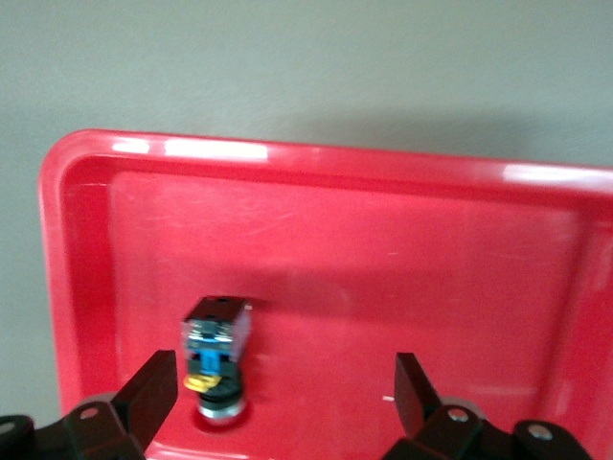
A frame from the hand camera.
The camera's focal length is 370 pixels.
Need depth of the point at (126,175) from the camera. About 222 mm
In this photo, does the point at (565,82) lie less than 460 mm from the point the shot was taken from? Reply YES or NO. YES
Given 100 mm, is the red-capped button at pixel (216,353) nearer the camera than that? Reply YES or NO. NO
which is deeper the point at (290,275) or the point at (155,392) The point at (290,275)
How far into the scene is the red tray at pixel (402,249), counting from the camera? About 220 mm
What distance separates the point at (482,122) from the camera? About 201 mm
